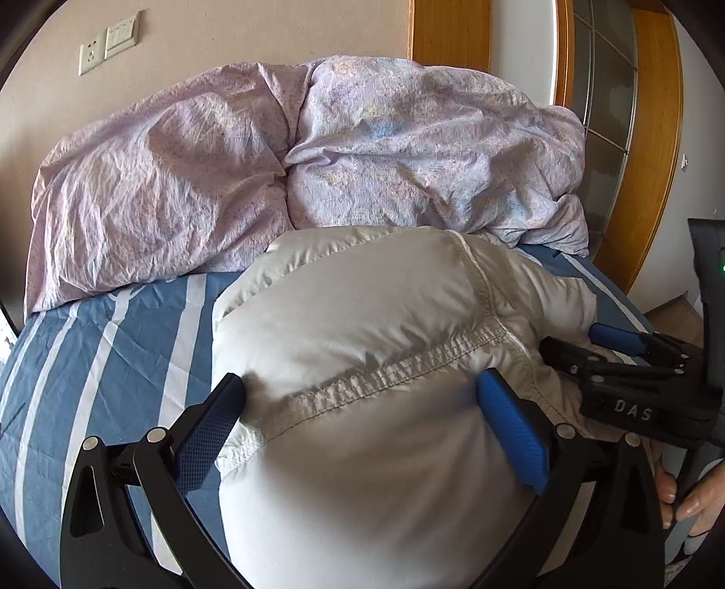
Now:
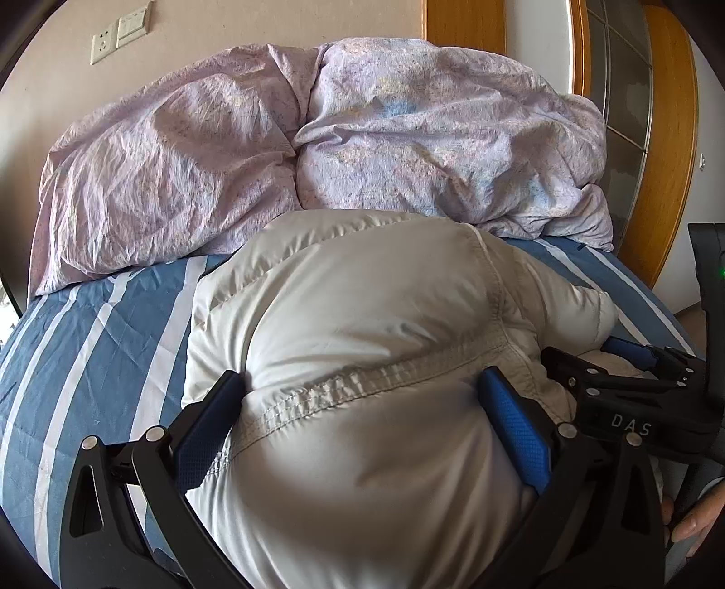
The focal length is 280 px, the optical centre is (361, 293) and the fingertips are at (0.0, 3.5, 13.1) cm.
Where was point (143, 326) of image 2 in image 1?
[152, 345]
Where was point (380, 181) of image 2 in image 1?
[367, 203]
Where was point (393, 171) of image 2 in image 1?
[378, 194]
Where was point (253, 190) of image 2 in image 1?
[248, 213]
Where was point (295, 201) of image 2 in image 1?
[288, 222]
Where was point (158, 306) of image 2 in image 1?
[164, 324]
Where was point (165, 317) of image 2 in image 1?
[172, 336]
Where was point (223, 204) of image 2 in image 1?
[220, 226]
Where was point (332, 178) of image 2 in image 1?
[322, 200]
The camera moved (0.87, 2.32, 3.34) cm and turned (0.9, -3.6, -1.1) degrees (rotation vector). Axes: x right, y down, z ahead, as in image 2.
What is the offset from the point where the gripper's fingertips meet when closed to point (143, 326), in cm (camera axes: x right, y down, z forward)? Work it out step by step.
Same point in image 1: (152, 345)
Lens distortion: too large to triangulate
Estimated depth ≈ 22.9 cm
Right of the camera ≈ -23.2 cm
Down from the camera ≈ 3.5 cm
Offset = (right, down, depth) − fingertips = (-23.2, 3.5, 22.9) − (0.0, 3.5, 13.1) = (-23.2, 0.0, 9.8) cm
Between the fingers? no
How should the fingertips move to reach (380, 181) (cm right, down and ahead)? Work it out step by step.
Same point in image 1: (367, 203)
Lens distortion: too large to triangulate
Estimated depth ≈ 30.8 cm
Right of the camera ≈ 2.2 cm
Down from the camera ≈ -13.2 cm
Offset = (right, down, depth) − fingertips = (2.2, -13.2, 30.8) − (0.0, 3.5, 13.1) = (2.2, -16.7, 17.7) cm
Between the fingers? no
